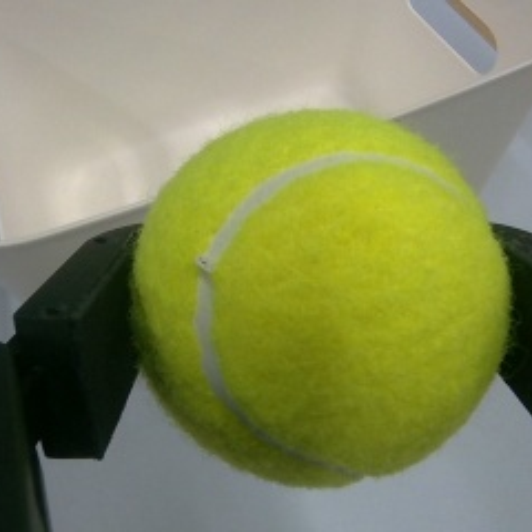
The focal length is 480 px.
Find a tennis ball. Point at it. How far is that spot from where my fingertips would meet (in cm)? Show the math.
Where the fingertips would meet: pixel (314, 293), depth ≈ 11.2 cm
Tennis ball: pixel (320, 275), depth ≈ 6.8 cm
Forward = object depth − fingertip depth = 6.8 − 11.2 = -4.4 cm
Right of the fingertips ≈ -0.3 cm
Down from the fingertips ≈ -0.5 cm
Total distance = √(forward² + right² + down²) = √((-4.4)² + (-0.3)² + (-0.5)²) = 4.4 cm
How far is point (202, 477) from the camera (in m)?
0.243
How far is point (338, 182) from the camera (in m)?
0.070
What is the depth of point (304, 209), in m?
0.069
